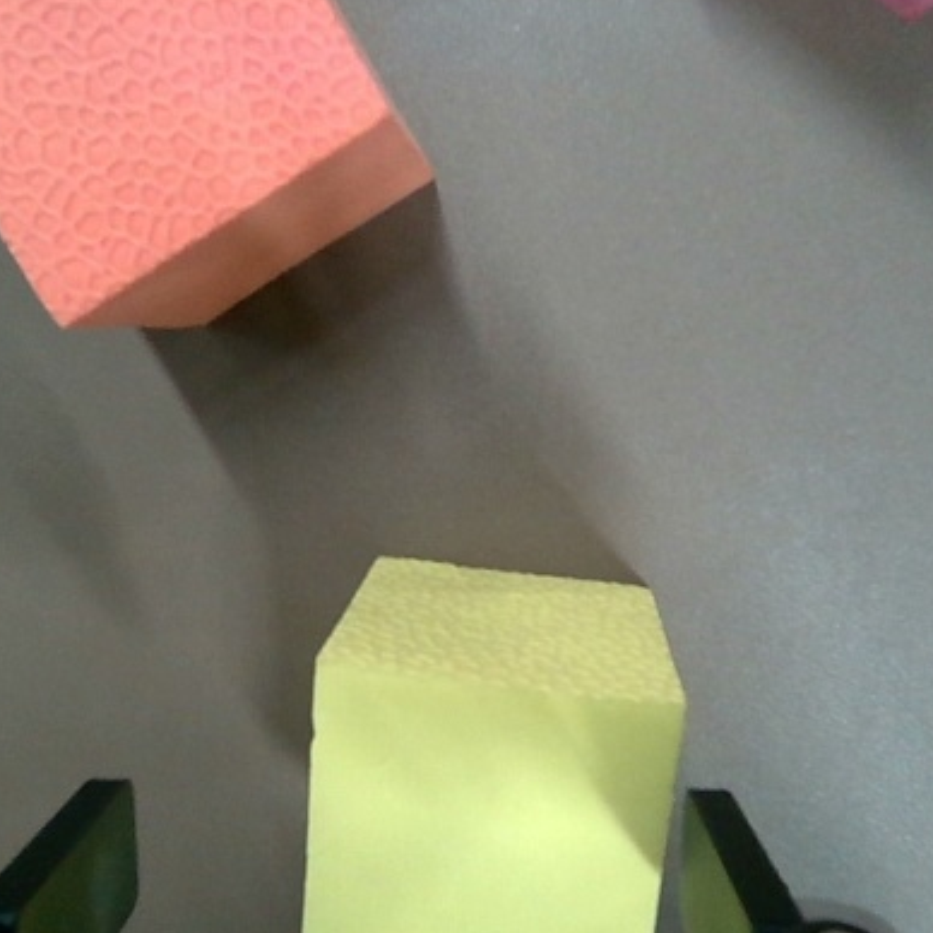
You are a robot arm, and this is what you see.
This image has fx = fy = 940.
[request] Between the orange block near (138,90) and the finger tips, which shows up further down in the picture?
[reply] the finger tips
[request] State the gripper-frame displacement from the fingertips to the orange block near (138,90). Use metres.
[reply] left: 0.036 m, up: 0.120 m, back: 0.024 m
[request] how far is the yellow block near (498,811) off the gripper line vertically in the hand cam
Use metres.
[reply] up: 0.011 m
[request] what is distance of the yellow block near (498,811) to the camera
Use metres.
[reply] about 0.149 m
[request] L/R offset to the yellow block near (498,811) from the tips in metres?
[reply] right: 0.015 m
